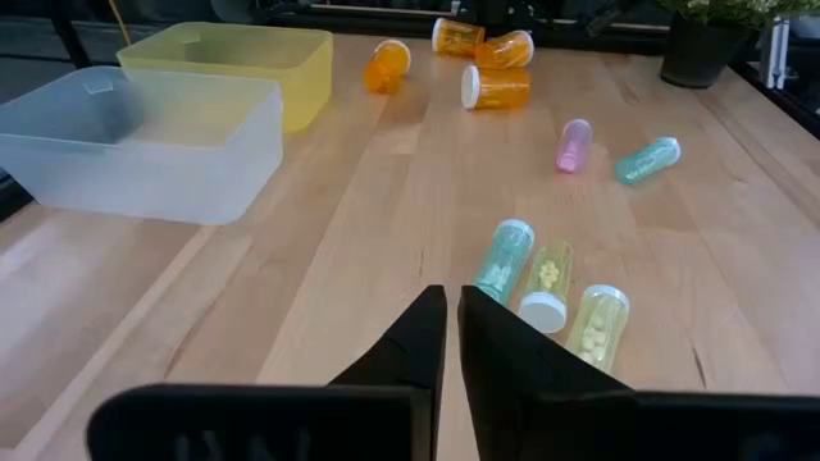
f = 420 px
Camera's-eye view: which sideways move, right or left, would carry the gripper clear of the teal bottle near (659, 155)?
left
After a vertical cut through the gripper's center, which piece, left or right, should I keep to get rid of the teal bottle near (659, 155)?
left
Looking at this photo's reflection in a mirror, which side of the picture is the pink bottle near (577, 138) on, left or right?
left
